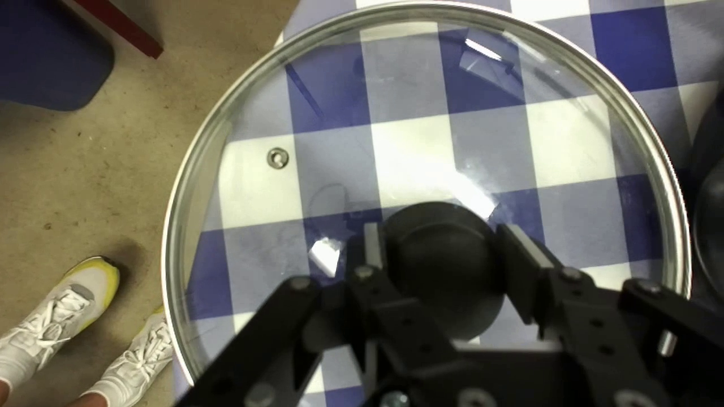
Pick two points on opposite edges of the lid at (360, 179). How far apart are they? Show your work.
Physical span ~ 23.2 cm
Edge pixels: (168, 213), (653, 129)
Span in pixels = sqrt((653 - 168)**2 + (213 - 129)**2) = 492 px
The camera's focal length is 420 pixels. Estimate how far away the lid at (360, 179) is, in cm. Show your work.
Distance from the camera = focal length * physical span / span in pixels = 420 * 23.2 / 492 = 19.8 cm
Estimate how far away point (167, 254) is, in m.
0.208
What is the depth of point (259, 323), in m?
0.102
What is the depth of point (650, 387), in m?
0.076
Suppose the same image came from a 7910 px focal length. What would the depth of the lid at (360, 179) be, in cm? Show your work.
Distance from the camera = focal length * physical span / span in pixels = 7910 * 23.2 / 492 = 373.0 cm
